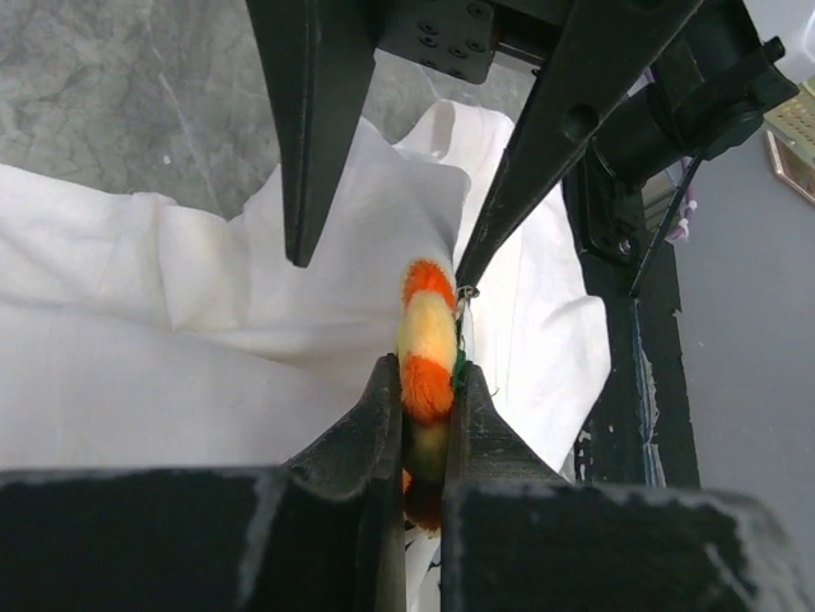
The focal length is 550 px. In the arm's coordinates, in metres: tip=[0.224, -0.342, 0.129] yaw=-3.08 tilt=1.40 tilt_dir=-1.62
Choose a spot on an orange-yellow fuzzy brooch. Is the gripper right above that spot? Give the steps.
Orange-yellow fuzzy brooch: at (428, 347)
Going straight down, the gripper lands at: (300, 452)
Offset right in the picture ≈ -0.022 m (measured parallel to the ground, though from here the point appears right of the landing spot)
Offset up in the picture ≈ -0.009 m (measured parallel to the ground, though from here the point appears above the landing spot)
Picture right, in the arm's axes = (cos(yaw), sin(yaw)) = (cos(-3.08), sin(-3.08)) = (-0.998, -0.062)
Picture up, in the arm's axes = (-sin(yaw), cos(yaw)) = (0.062, -0.998)
Move = offset right × picture right + offset up × picture up = -0.022 × (-0.998, -0.062) + (-0.009) × (0.062, -0.998) = (0.021, 0.010) m
Target = tip + move = (0.224, -0.342) + (0.021, 0.010) = (0.245, -0.332) m
Distance to move = √(0.021² + 0.010²) = 0.023 m
Lined up (within 0.02 m)? 0.023 ≥ 0.02, so no
